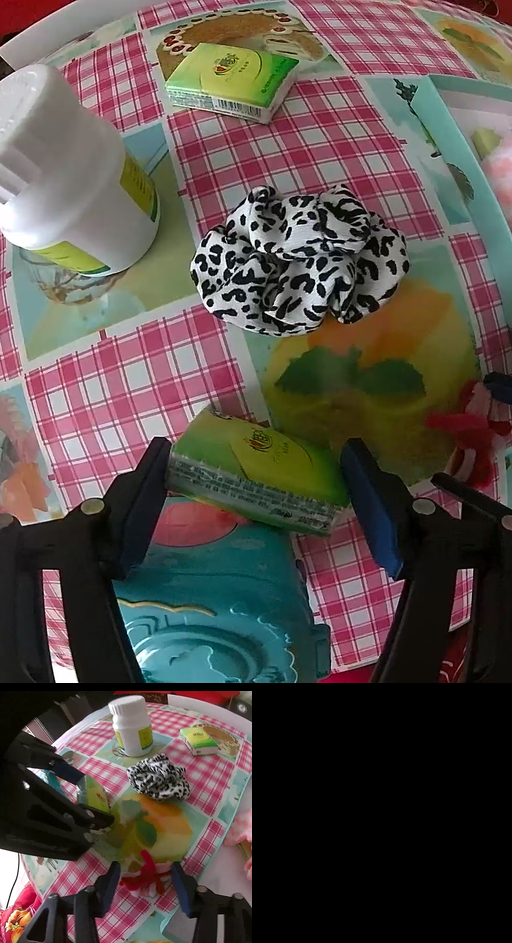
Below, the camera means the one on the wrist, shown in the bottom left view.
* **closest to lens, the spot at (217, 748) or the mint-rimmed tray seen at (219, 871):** the mint-rimmed tray seen at (219, 871)
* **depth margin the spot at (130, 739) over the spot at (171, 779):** 4 cm
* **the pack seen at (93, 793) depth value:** 14 cm
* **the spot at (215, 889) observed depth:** 10 cm
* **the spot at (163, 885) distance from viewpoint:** 11 cm
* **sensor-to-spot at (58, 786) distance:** 12 cm
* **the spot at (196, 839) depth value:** 13 cm
